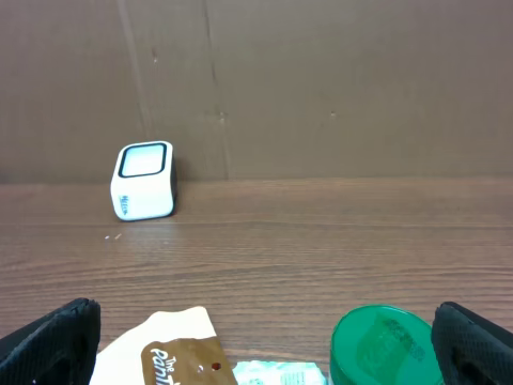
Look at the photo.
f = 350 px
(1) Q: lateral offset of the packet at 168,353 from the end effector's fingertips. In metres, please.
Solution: 0.078 m to the left
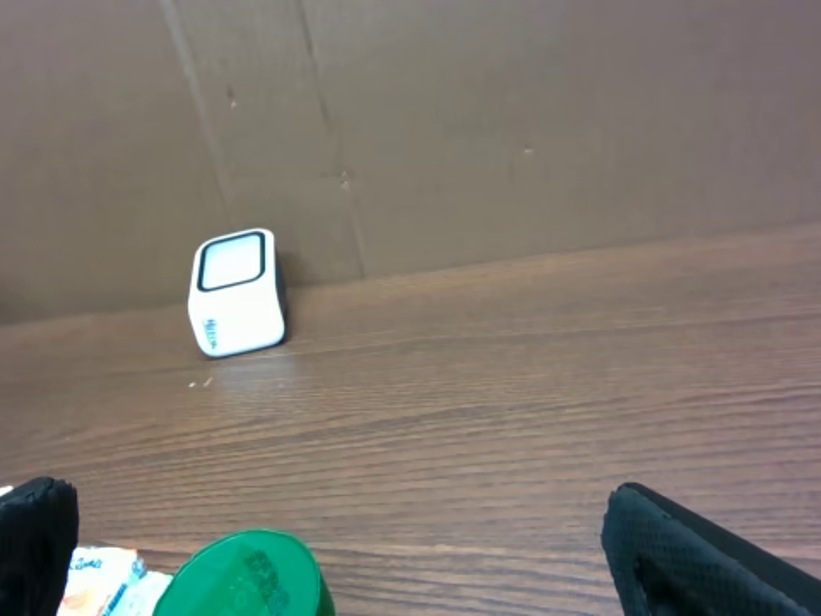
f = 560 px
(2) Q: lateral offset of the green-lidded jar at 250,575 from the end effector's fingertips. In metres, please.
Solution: 0.034 m to the left
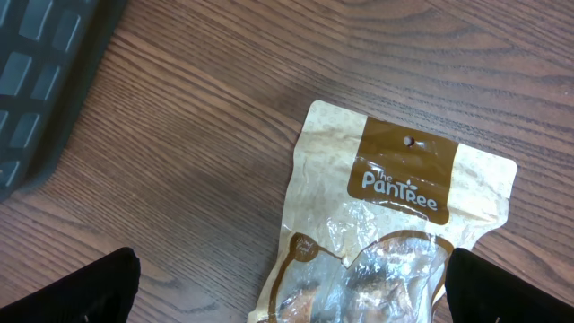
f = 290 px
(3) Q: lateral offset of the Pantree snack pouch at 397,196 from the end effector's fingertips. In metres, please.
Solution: 0.075 m to the right
